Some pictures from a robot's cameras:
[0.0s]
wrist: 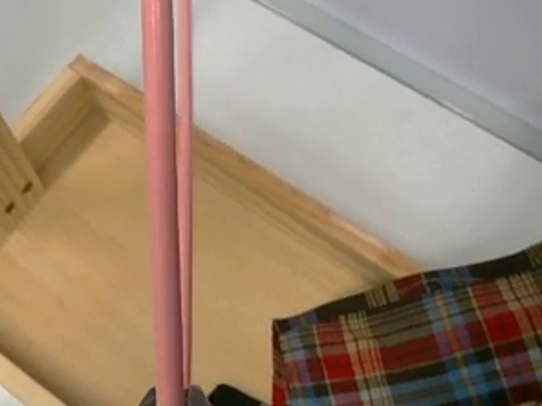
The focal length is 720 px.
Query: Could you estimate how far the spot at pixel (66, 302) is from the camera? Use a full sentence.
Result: The z-distance from the camera to the spot at pixel (66, 302) is 21.0 in.
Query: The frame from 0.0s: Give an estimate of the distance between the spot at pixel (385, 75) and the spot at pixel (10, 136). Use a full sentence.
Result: The straight-line distance between the spot at pixel (385, 75) and the spot at pixel (10, 136) is 12.4 in.
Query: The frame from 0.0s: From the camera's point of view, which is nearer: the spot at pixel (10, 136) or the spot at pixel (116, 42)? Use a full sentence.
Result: Of the spot at pixel (10, 136) and the spot at pixel (116, 42), the one in front from the camera's view is the spot at pixel (10, 136).
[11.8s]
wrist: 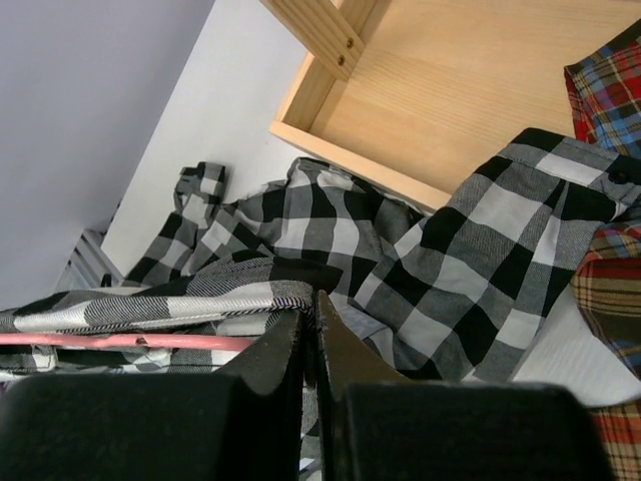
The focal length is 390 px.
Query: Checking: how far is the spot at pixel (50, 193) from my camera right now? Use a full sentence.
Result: The spot at pixel (50, 193) is at a depth of 26.7 in.
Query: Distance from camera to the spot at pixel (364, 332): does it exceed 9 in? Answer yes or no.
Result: yes
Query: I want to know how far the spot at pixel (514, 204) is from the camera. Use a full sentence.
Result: In camera coordinates, the spot at pixel (514, 204) has a depth of 11.4 in.
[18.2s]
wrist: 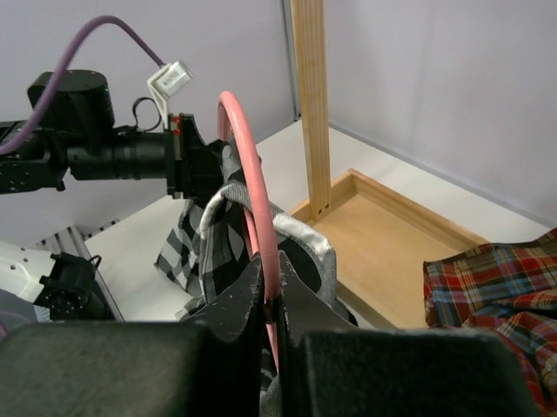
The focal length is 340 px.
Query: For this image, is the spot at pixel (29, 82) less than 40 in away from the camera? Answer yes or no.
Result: yes
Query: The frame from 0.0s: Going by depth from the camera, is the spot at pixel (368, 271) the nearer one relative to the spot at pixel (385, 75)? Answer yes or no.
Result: yes
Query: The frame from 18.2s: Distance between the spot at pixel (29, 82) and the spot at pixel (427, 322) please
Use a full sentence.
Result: The spot at pixel (29, 82) and the spot at pixel (427, 322) sit about 32.6 in from each other.
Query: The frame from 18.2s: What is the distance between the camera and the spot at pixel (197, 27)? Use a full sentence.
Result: The picture puts the spot at pixel (197, 27) at a depth of 30.7 in.
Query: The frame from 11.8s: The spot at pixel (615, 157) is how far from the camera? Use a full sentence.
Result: The spot at pixel (615, 157) has a depth from the camera of 11.5 in.
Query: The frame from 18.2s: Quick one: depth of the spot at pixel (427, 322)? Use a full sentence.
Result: The range from the camera to the spot at pixel (427, 322) is 21.1 in.
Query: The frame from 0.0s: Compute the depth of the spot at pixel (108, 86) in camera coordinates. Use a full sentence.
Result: The camera depth at the spot at pixel (108, 86) is 22.1 in.
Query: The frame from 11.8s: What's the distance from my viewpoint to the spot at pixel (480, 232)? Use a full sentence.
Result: The spot at pixel (480, 232) has a depth from the camera of 11.3 in.
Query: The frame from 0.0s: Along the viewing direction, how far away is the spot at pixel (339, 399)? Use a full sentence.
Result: The picture puts the spot at pixel (339, 399) at a depth of 19.8 in.
